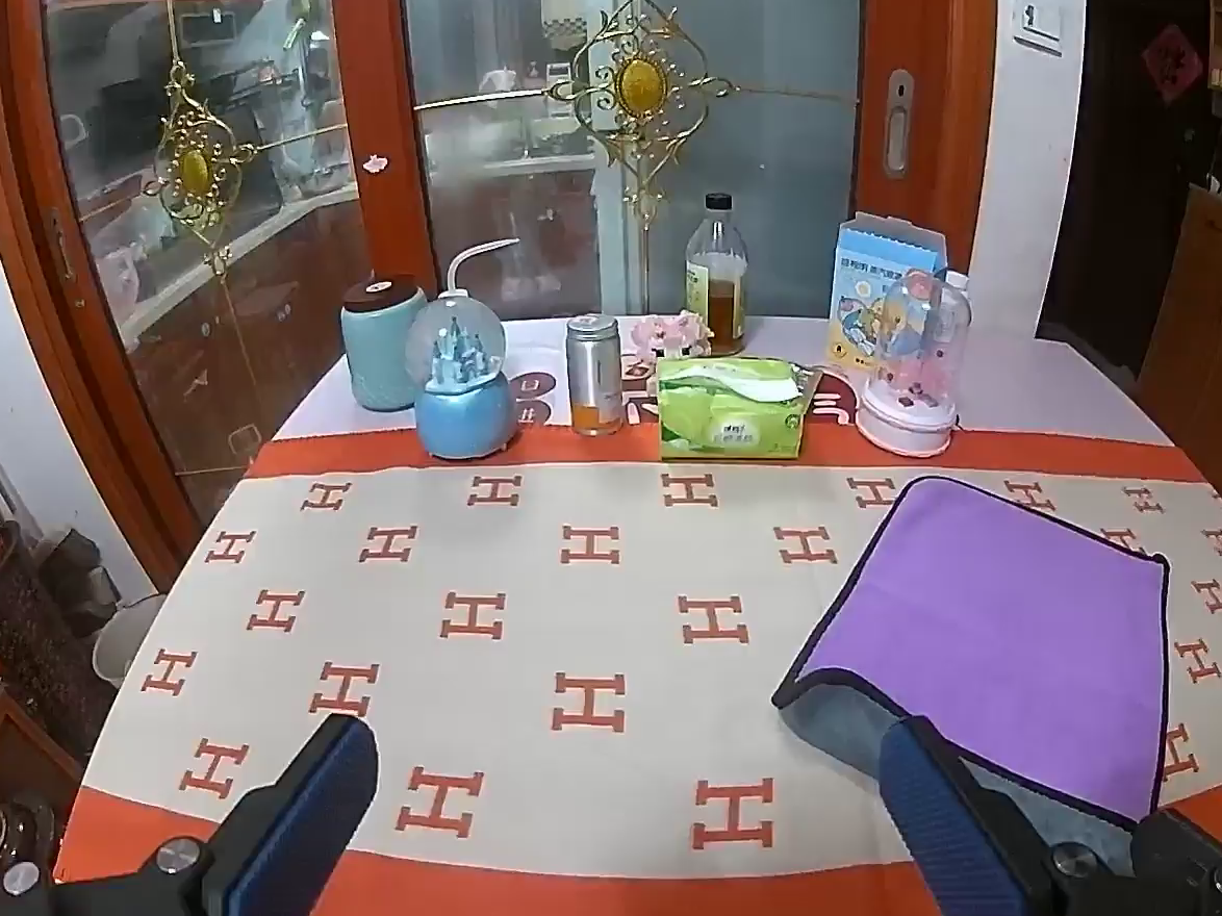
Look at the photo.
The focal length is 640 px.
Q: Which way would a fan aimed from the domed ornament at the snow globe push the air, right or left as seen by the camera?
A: Left.
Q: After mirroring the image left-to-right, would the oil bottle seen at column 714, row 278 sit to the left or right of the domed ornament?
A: Right.
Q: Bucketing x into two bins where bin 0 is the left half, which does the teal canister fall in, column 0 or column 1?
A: Column 0.
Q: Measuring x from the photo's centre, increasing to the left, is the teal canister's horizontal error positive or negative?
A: Positive.
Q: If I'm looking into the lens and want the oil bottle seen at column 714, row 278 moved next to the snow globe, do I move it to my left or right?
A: Right.
